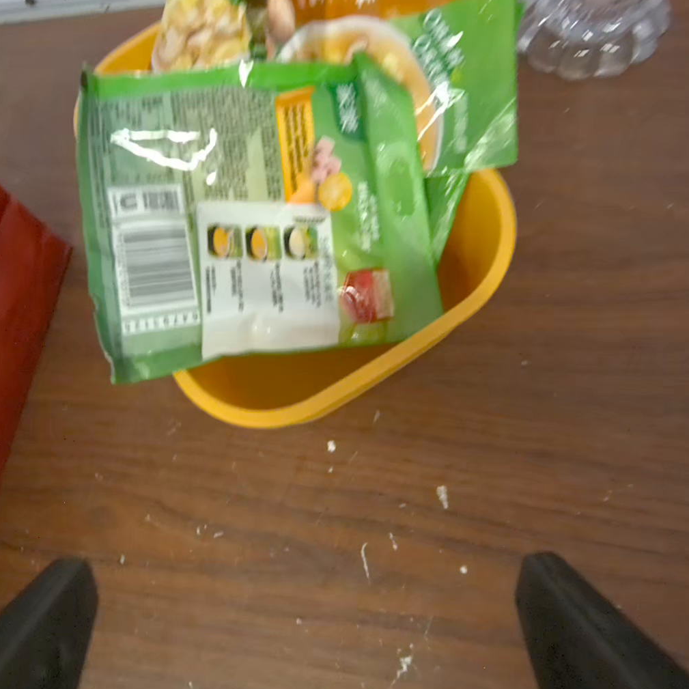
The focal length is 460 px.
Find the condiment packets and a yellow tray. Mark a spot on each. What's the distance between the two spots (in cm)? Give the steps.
Condiment packets: at (253, 212), depth ≈ 20.7 cm
Yellow tray: at (487, 234), depth ≈ 21.5 cm
Offset across the image ≈ 10.9 cm
Depth offset = 21.5 − 20.7 = 0.8 cm
Straight-line distance = √(offset across the image² + depth offset²) = √(10.9² + 0.8²) = 10.9 cm
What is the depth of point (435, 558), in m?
0.215
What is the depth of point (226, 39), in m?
0.229
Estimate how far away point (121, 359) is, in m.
0.187
